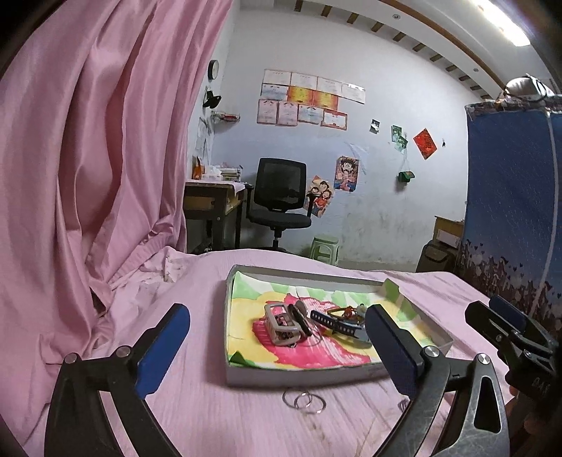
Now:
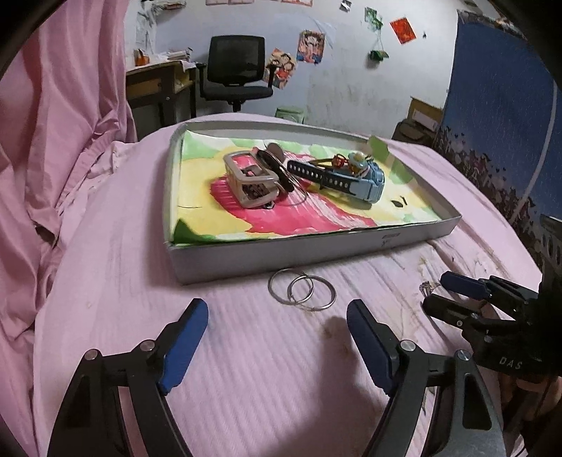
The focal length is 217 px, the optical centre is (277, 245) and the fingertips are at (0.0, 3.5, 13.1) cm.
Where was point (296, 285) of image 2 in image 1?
[300, 398]
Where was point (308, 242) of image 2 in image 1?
[312, 374]
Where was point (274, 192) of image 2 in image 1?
[297, 336]
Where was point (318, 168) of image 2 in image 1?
[332, 318]
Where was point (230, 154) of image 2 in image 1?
[269, 303]
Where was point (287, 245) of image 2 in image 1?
[297, 375]
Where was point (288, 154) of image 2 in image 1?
[313, 301]
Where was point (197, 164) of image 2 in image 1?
[244, 303]
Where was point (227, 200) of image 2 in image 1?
[263, 337]
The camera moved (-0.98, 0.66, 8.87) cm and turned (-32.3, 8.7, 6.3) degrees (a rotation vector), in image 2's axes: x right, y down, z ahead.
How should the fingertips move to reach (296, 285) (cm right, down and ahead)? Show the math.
In image 1: (300, 398)
Lens distortion: too large to triangulate
Estimated depth ~ 13.6 cm
Right of the camera = (x - centre x) * depth / focal length = (296 - 277) * 13.6 / 217 = 1.2 cm
Down from the camera = (y - centre y) * depth / focal length = (285 - 245) * 13.6 / 217 = 2.5 cm
From the fingertips = (right, down, depth) - fingertips = (1.2, 2.5, 13.6) - (0.0, 3.5, 13.1) = (1.2, -1.0, 0.5) cm
Between the fingers? maybe
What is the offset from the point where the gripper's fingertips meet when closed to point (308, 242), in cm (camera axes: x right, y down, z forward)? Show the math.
In image 1: (312, 374)
Lens distortion: too large to triangulate
Estimated depth ~ 12.7 cm
Right of the camera = (x - centre x) * depth / focal length = (308 - 277) * 12.7 / 217 = 1.8 cm
Down from the camera = (y - centre y) * depth / focal length = (242 - 245) * 12.7 / 217 = -0.2 cm
From the fingertips = (right, down, depth) - fingertips = (1.8, -0.2, 12.7) - (0.0, 3.5, 13.1) = (1.8, -3.7, -0.4) cm
Between the fingers? no
